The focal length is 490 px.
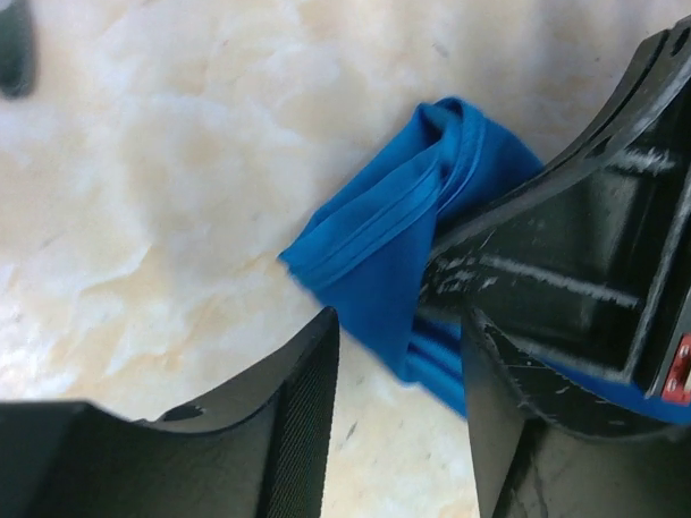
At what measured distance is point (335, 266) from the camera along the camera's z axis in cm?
16.4

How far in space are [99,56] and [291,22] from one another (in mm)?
59

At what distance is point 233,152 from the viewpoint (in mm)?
166

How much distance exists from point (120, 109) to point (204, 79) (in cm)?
2.7

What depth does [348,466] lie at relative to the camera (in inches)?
7.30

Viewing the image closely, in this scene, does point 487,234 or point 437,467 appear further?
point 437,467

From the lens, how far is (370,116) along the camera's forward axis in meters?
0.17

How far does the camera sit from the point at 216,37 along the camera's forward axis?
6.35 inches

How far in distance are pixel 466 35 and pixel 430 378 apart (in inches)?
4.97

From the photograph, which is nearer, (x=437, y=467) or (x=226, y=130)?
(x=226, y=130)

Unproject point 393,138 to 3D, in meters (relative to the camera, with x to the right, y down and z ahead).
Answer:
(0.017, -0.043, 0.174)

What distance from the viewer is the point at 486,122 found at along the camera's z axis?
0.16 m

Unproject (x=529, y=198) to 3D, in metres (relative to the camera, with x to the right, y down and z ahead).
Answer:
(0.053, -0.017, 0.137)

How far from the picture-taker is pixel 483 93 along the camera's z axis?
0.585 feet

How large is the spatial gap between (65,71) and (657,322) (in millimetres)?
186

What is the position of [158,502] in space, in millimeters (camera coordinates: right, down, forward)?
(-18, 24, 51)

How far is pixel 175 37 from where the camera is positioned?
159 mm

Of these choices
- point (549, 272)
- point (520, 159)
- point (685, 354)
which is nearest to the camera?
point (685, 354)

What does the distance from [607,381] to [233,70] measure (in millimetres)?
152

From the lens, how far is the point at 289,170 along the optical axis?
17.0cm

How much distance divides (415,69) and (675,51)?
83mm

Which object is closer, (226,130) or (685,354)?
(685,354)

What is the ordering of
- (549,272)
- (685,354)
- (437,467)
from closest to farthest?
(685,354) < (549,272) < (437,467)
